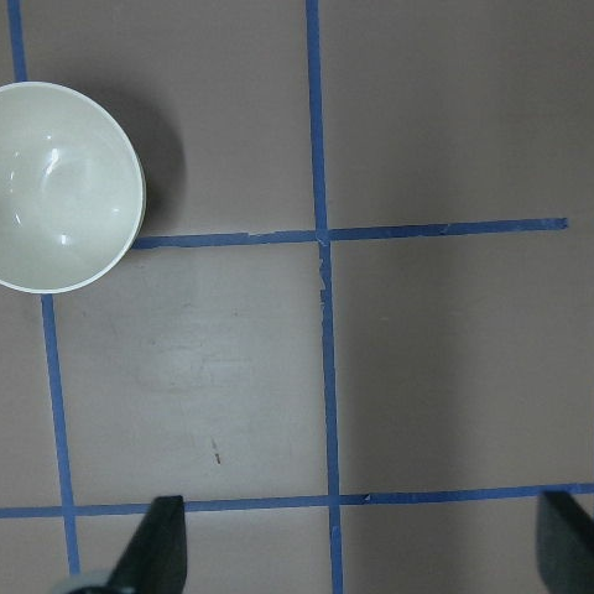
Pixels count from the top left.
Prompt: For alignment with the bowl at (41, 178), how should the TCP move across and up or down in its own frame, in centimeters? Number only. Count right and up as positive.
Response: -23.9, 12.1

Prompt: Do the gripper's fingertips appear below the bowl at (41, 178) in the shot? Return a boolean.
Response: true

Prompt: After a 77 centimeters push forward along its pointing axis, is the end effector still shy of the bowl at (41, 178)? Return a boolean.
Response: false

